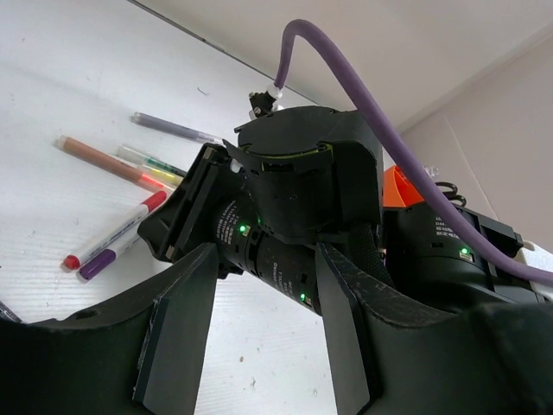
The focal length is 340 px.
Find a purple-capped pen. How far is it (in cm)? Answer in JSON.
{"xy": [110, 254], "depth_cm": 30.2}
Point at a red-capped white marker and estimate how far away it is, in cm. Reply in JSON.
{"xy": [79, 257], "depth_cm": 28.3}
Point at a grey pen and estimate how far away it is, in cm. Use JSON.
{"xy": [144, 120], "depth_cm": 39.6}
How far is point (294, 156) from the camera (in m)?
0.148
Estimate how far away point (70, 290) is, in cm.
27.4
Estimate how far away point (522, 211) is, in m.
0.724
